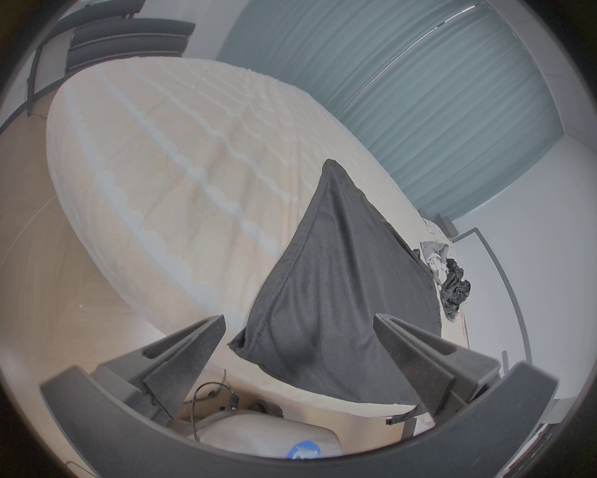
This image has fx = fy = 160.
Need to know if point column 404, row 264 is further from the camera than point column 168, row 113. Yes
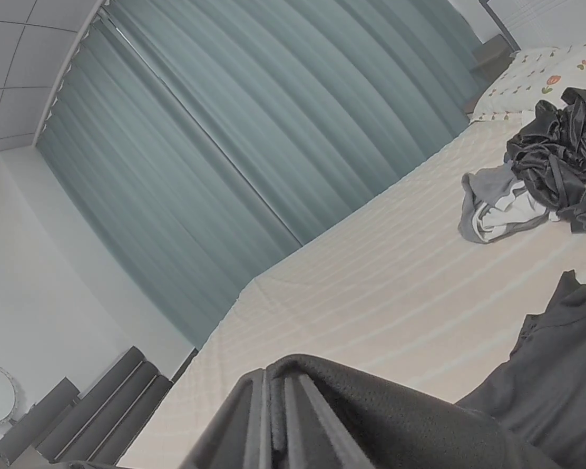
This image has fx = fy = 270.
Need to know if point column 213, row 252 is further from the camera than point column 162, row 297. No
